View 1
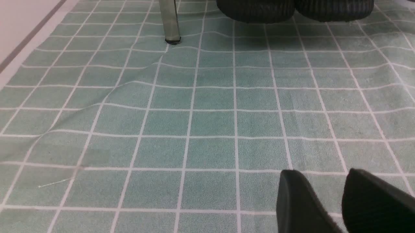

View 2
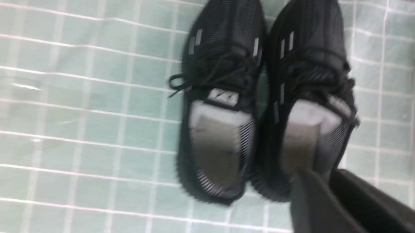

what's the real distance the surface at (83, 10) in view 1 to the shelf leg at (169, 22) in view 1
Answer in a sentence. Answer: From the surface at (83, 10) in view 1 to the shelf leg at (169, 22) in view 1 it is 20.4 centimeters.
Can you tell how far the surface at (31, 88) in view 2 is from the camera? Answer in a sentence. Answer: The depth of the surface at (31, 88) in view 2 is 37.3 centimeters.
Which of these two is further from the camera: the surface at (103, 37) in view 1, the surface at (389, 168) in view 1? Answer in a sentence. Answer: For the surface at (103, 37) in view 1 versus the surface at (389, 168) in view 1, the deeper object is the surface at (103, 37) in view 1.
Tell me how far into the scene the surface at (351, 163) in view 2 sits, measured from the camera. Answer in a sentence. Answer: In camera coordinates, the surface at (351, 163) in view 2 has a depth of 38.3 centimeters.
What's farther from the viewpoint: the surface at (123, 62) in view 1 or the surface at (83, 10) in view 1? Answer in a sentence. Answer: Between the surface at (123, 62) in view 1 and the surface at (83, 10) in view 1, the object deeper in the scene is the surface at (83, 10) in view 1.
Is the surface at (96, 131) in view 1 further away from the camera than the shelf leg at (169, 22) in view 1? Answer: no
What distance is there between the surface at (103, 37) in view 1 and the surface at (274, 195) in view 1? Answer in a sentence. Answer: The surface at (103, 37) in view 1 and the surface at (274, 195) in view 1 sit about 34.3 centimeters from each other.
